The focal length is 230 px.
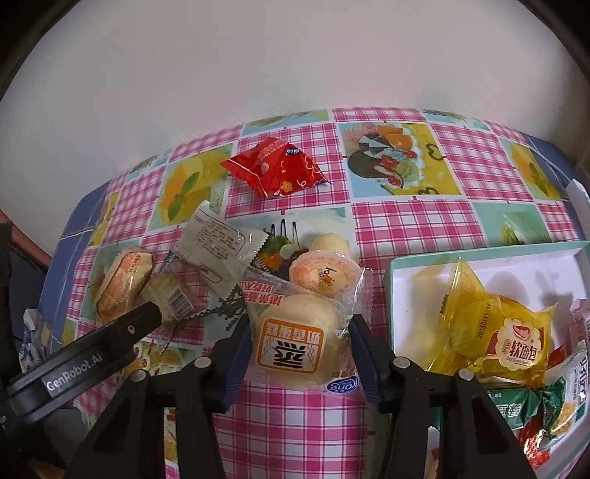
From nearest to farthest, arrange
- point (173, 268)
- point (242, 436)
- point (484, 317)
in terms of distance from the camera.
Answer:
point (484, 317) → point (242, 436) → point (173, 268)

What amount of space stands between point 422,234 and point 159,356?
0.254 metres

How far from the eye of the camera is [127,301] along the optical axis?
0.567 feet

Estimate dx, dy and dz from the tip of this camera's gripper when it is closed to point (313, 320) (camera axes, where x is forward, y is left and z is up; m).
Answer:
(-0.022, -0.006, 0.007)

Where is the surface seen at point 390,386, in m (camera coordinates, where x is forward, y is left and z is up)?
(0.067, -0.033, -0.045)

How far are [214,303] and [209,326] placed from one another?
0.064 feet

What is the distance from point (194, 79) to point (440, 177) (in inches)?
13.34

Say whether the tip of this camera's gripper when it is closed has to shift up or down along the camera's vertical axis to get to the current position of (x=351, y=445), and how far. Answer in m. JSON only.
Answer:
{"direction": "down", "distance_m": 0.087}

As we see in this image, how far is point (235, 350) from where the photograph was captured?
87mm

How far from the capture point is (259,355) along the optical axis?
0.347 ft

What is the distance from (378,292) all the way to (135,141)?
450 mm

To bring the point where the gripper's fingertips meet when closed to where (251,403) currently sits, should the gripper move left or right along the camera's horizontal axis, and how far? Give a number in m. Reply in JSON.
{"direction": "left", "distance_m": 0.035}

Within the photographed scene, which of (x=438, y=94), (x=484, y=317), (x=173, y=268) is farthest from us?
(x=438, y=94)

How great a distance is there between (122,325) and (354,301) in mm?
137

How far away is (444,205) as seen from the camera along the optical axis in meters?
0.177

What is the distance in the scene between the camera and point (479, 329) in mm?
92

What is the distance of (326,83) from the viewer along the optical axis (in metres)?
0.230

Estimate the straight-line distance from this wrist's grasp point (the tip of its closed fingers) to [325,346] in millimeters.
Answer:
30

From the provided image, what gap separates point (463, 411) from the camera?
0.044 metres

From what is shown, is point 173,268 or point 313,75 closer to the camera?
point 173,268

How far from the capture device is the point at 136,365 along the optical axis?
0.532 ft

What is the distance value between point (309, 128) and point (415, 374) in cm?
26.9

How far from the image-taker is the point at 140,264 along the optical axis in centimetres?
18.1

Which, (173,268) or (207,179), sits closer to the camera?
(173,268)

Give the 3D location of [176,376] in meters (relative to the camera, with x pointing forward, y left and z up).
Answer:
(0.069, 0.047, -0.045)

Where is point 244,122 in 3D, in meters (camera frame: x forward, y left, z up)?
(0.283, 0.080, 0.202)
